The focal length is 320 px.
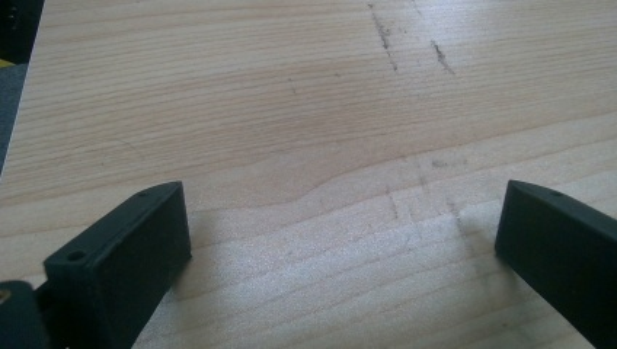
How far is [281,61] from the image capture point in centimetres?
13.1

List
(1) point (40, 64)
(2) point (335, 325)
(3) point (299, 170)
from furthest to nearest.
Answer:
(1) point (40, 64)
(3) point (299, 170)
(2) point (335, 325)

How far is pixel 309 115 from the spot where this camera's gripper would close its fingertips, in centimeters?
3.2

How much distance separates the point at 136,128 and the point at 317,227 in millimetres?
77

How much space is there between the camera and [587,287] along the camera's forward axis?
62mm

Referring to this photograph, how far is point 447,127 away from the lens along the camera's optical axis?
0.381 feet

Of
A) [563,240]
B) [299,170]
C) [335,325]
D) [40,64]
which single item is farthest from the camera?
[40,64]

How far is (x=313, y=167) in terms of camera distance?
0.11 meters

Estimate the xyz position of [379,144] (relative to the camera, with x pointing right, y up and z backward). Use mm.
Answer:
(25, 11, -113)

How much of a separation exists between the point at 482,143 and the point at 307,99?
0.07m

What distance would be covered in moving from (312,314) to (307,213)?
3.0cm

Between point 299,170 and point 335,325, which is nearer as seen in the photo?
point 335,325

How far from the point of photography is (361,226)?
0.10 m

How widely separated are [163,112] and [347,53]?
7.8 cm

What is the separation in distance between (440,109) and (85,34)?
15.6 centimetres

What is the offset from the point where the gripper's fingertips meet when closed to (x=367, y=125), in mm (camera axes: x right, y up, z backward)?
(12, 25, -3)

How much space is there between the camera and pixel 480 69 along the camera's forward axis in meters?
0.13

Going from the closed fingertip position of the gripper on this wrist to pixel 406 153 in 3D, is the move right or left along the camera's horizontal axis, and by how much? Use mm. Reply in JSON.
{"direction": "right", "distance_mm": 25}

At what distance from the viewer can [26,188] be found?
10.7cm

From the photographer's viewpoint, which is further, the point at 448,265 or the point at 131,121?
the point at 131,121

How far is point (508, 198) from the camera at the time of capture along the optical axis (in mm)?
81

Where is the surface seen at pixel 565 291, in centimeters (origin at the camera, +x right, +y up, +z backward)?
(5.5, -2.5, -6.7)

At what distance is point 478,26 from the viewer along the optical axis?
0.459 ft

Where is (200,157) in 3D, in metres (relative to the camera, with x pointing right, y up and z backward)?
(-0.039, 0.006, -0.111)

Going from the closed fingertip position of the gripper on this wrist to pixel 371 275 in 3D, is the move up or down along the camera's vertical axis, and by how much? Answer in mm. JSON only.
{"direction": "down", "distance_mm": 22}

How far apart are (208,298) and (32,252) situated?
58 millimetres

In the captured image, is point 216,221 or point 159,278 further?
point 216,221
